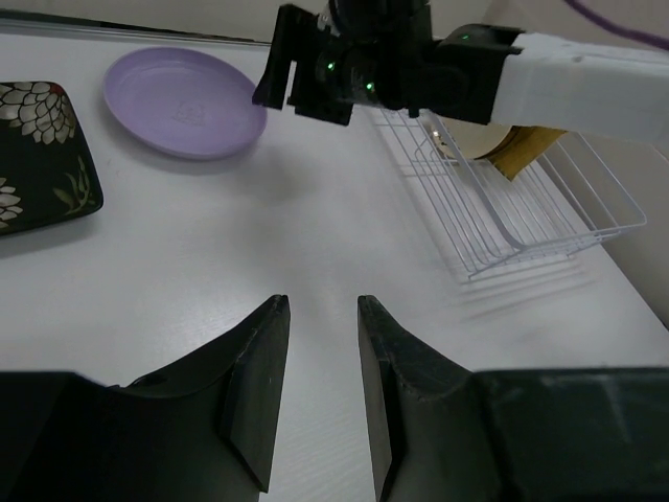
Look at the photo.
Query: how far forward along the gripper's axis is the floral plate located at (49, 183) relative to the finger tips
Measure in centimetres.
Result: 23.2 centimetres.
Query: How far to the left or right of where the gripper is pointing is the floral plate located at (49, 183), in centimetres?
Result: Left 28.2 centimetres.
